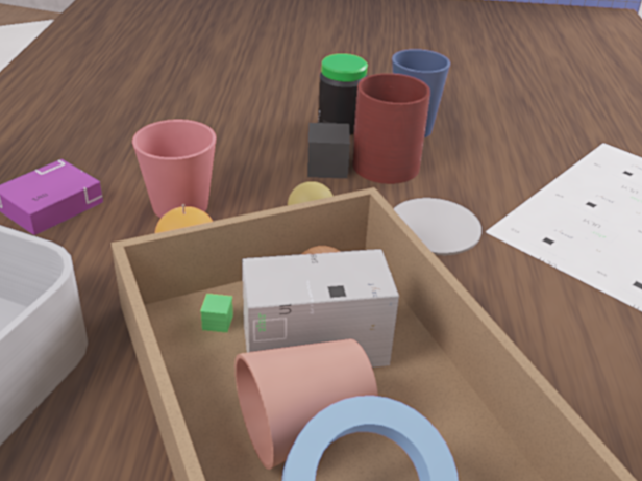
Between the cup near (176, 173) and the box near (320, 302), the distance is 261mm.
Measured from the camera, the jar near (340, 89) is 915mm away.
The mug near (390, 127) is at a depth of 824mm.
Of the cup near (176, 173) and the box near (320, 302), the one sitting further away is the cup.
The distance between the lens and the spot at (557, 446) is 516mm.
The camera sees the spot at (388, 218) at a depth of 689mm.
